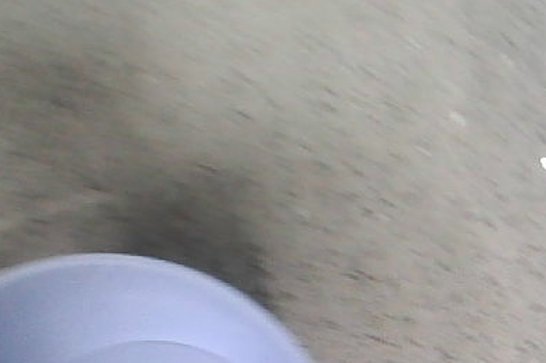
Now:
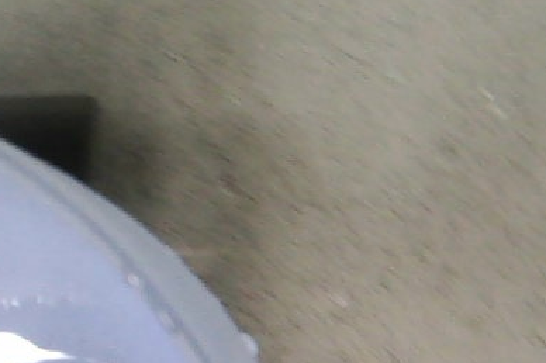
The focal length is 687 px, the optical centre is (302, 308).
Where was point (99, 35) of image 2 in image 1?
out of view
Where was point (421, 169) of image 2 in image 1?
out of view
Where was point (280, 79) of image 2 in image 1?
out of view
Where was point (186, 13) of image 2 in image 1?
out of view
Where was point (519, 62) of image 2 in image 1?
out of view
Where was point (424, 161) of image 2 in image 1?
out of view
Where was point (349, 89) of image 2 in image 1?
out of view
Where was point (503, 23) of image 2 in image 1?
out of view
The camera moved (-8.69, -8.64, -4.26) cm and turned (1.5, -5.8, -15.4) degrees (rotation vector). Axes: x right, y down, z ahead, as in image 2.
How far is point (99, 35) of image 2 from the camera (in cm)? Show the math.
In image 1: out of view, so can't triangulate
Depth by eye ~ 38.2 cm
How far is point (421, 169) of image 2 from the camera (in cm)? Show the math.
In image 1: out of view, so can't triangulate
Depth by eye ~ 34.2 cm
